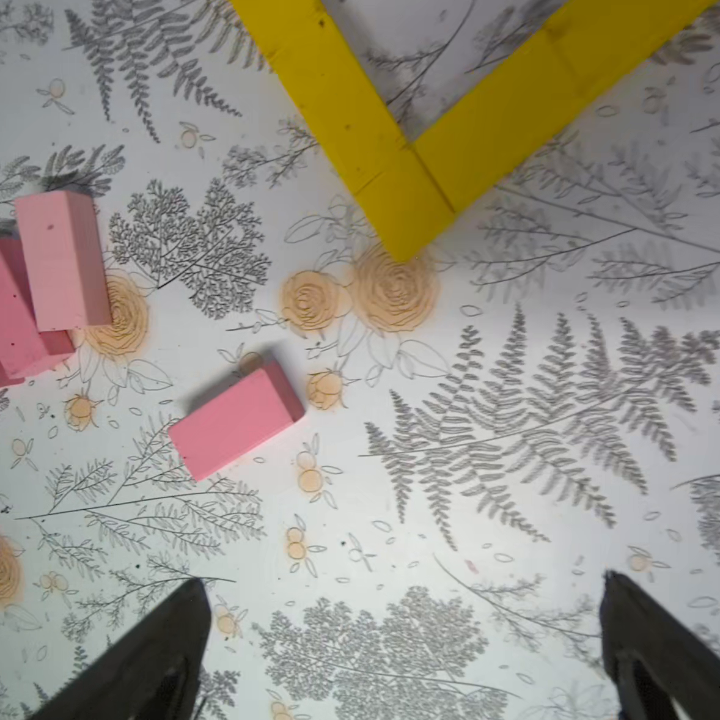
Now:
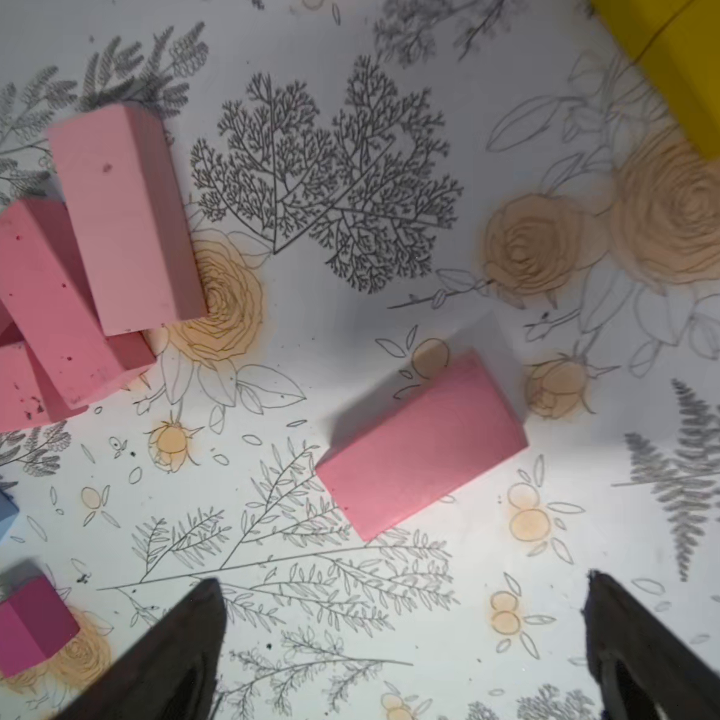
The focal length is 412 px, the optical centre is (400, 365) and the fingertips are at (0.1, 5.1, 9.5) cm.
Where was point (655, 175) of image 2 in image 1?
[376, 267]
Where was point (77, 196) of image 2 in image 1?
[29, 241]
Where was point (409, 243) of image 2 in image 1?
[240, 291]
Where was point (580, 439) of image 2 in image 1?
[339, 424]
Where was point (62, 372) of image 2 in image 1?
[7, 353]
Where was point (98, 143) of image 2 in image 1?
[46, 211]
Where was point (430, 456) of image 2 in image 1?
[237, 426]
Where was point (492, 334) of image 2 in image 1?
[287, 352]
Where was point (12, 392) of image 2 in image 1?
out of view
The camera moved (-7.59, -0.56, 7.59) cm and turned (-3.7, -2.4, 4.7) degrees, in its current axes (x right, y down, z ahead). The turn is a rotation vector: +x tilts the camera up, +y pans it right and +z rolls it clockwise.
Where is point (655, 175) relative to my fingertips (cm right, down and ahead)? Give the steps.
In image 1: (376, 267)
Lens distortion: small
Without the rotation = (376, 267) rotated by (3.7, 2.4, -4.7) degrees = (384, 240)
Parallax in x = 384 − 655 = -271 px
Pixels from centre = 384 − 400 = -16 px
Depth = (focal length × move right − pixels from centre × move ahead) / parallax = (412 × (-7.59) − (-16) × 7.59) / (-271) = (-3127.08 − (-121.44)) / (-271) = -3005.64 / (-271) = 11.1 cm
Right of the camera ≈ 6.9 cm
Down from the camera ≈ -4.8 cm
From the fingertips = (right, down, depth) − fingertips = (6.9, -4.8, 11.1) − (0.1, 5.1, 9.5) = (6.8, -9.9, 1.6) cm
Between the fingers? no
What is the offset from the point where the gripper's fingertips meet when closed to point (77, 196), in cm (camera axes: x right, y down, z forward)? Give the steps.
In image 1: (29, 241)
Lens distortion: small
Without the rotation = (29, 241) rotated by (3.7, 2.4, -4.7) degrees = (43, 246)
Parallax in y = 246 − 196 = 50 px
Pixels from centre = 246 − 365 = -119 px
Depth = (focal length × move down − pixels from centre × move ahead) / parallax = (412 × (-0.56) − (-119) × 7.59) / 50 = (-230.72 − (-903.21)) / 50 = 672.49 / 50 = 13.4 cm
Right of the camera ≈ -10.6 cm
Down from the camera ≈ -5.1 cm
From the fingertips = (right, down, depth) − fingertips = (-10.6, -5.1, 13.4) − (0.1, 5.1, 9.5) = (-10.7, -10.2, 3.9) cm
Between the fingers? no
